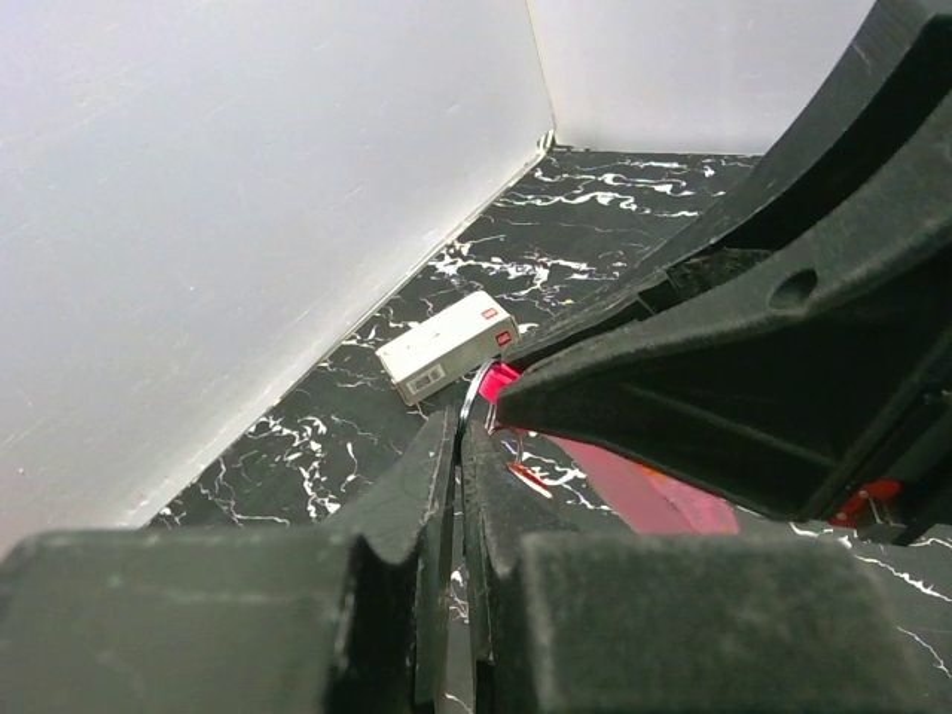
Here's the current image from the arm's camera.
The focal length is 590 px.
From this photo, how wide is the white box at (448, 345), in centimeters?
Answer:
5.8
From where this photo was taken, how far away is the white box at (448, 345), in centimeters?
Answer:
48.6
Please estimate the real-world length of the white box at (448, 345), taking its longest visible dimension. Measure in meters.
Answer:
0.110
